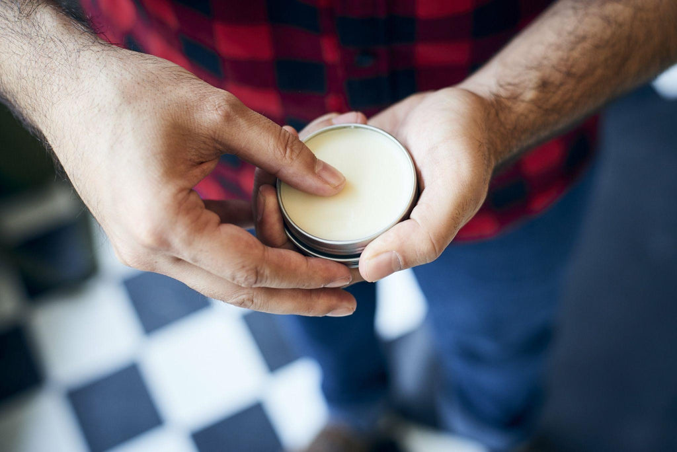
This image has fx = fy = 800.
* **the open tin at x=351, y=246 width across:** 0.065 m
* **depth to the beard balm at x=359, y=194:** 0.375 m
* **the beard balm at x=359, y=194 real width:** 0.068 m
